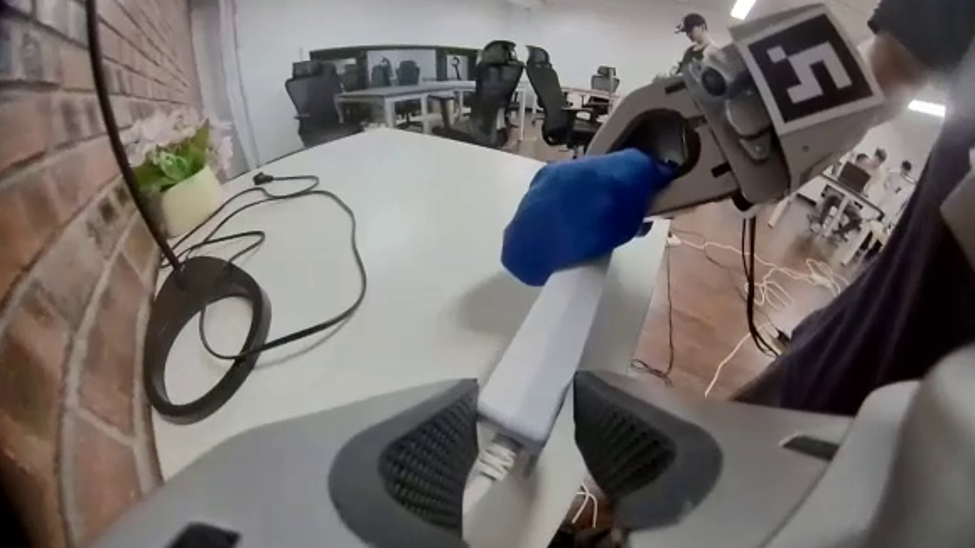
Let me know whether the power strip exceeds 5 cm in width. Write 1 for yes and 0 for no. 0
